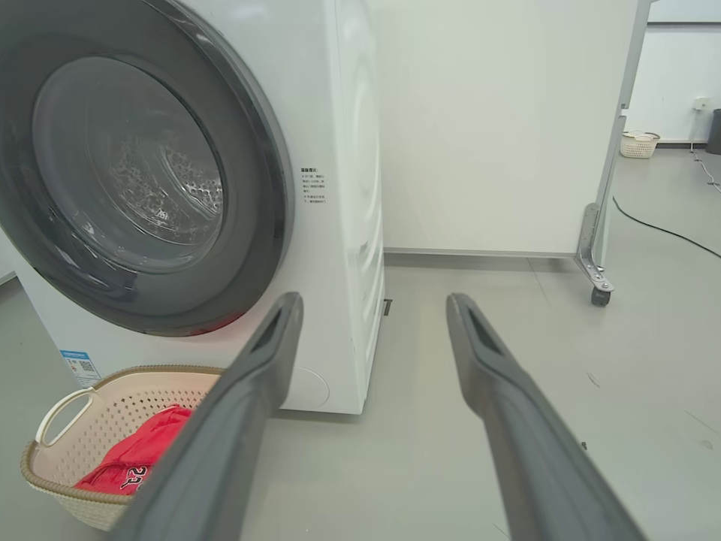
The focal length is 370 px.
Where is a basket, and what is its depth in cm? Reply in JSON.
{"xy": [144, 389], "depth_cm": 62.7}
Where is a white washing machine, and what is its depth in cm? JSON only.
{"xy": [161, 121], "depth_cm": 42.9}
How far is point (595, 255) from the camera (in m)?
1.014
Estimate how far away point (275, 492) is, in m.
0.568
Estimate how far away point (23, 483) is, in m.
0.593
